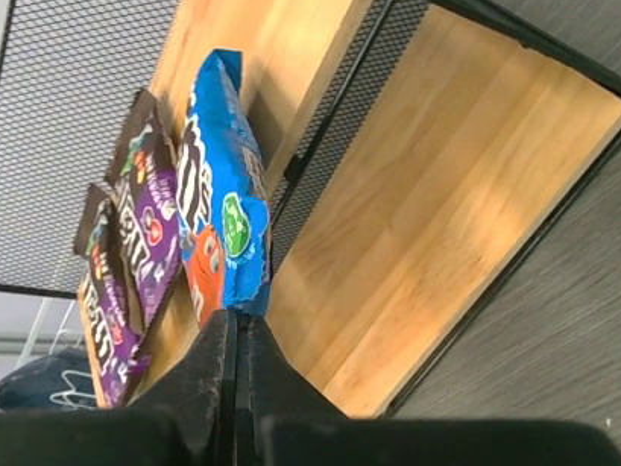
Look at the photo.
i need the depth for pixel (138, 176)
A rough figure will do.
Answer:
280 millimeters
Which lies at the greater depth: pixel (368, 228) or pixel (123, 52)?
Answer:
pixel (368, 228)
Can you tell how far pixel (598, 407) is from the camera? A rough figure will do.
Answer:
283 millimeters
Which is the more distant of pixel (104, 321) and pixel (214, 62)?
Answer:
pixel (104, 321)
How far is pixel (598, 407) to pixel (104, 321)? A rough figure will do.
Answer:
244 millimeters
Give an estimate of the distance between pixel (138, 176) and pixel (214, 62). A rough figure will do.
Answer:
88 millimeters
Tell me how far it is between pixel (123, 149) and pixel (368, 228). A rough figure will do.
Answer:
166 millimeters
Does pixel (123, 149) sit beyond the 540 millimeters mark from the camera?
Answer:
no
